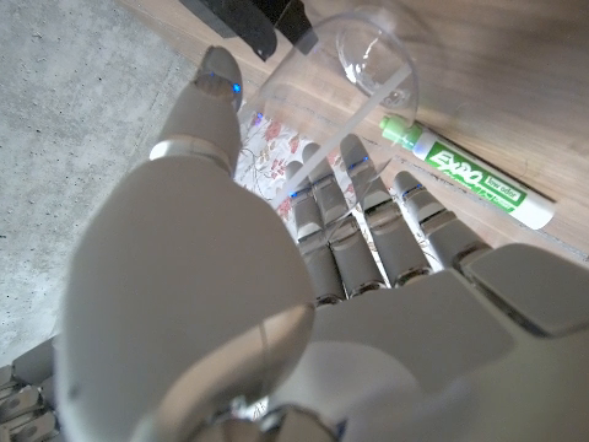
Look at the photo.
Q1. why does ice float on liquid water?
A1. Water expands as it freezes, so ice is less dense than the liquid.

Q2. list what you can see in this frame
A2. A grey robotic hand, a clear cup, a green and white Expo marker, a floral-patterned item, a black object at the top edge, a wooden surface and grey concrete.

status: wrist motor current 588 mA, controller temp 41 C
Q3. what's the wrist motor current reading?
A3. 588 mA

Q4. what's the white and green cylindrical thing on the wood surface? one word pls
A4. Marker

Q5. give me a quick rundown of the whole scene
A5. A grey robotic hand with jointed fingers is reaching over a wooden surface, next to a clear plastic or glass cup lying on its side. A green dry-erase marker lies nearby, and there's a floral-patterned patch behind the fingers. Speckled grey concrete shows on the left.

Q6. What's the depth to the green Expo marker at (x=464, y=172), in meters?
A6. 0.170 m

